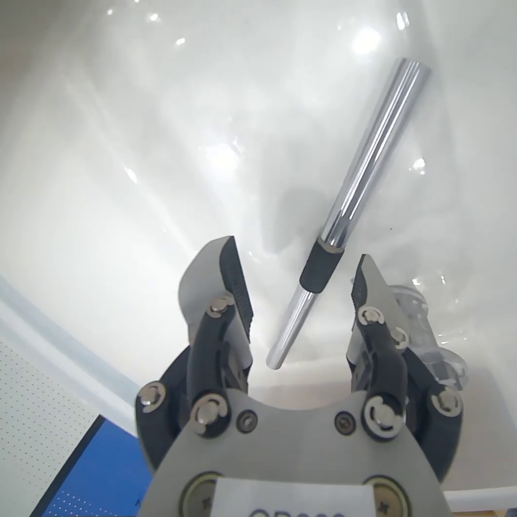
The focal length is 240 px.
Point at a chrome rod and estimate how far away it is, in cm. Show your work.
Location: (366, 176)
Edges: (330, 208), (357, 220)
Span in pixels = √((357 − 330)² + (220 − 208)²) = 30 px
Actual span ≈ 1.6 cm
Depth = focal length × actual span ÷ span in pixels = 240 × 1.6 ÷ 30 = 12.8 cm
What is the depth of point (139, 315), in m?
0.21
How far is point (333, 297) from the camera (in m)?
0.17
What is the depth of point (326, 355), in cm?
20.3
